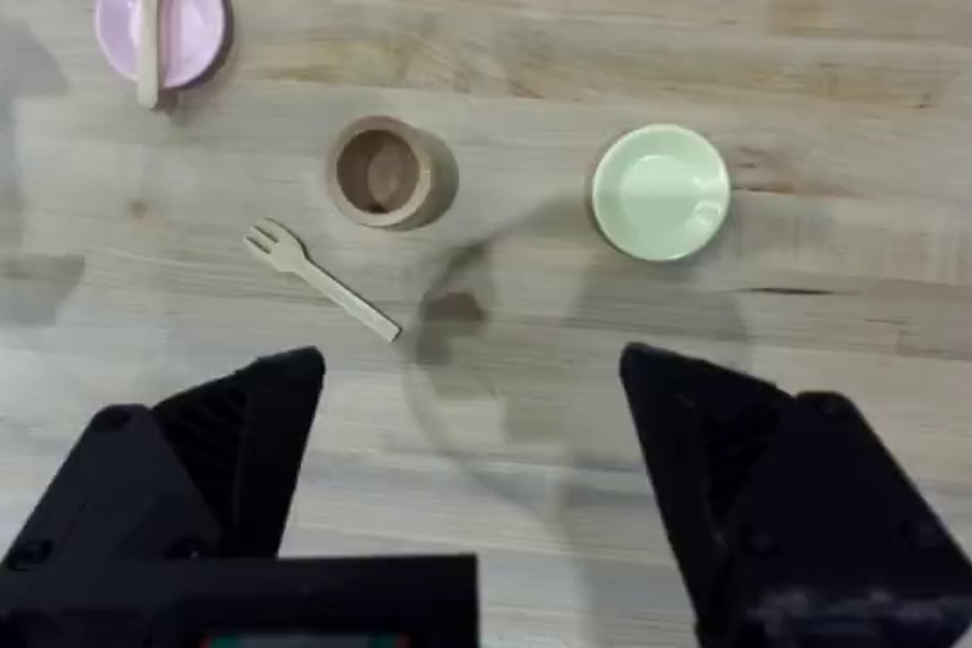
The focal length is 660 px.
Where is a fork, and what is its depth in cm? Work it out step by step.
Pixel: (321, 283)
Endpoints: (250, 226), (400, 333)
Apparent size = sqrt((400 - 250)^2 + (333 - 226)^2) = 184 px
True size ≈ 11.6 cm
Distance from the camera = focal length * true size / apparent size = 660 * 11.6 / 184 = 41.6 cm
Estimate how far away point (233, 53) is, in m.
0.41
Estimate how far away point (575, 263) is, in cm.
40.6
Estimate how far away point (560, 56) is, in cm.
39.6
